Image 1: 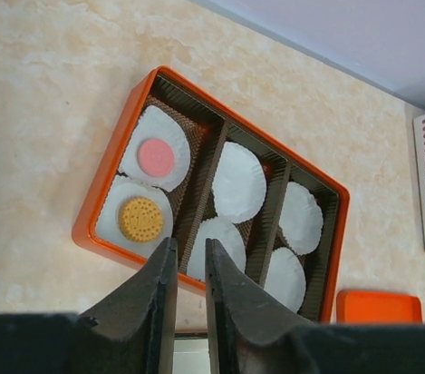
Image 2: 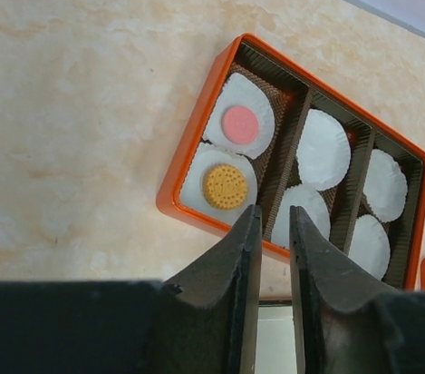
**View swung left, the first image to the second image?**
Yes

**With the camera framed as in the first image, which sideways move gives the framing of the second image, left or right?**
Left

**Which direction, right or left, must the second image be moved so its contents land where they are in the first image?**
Left

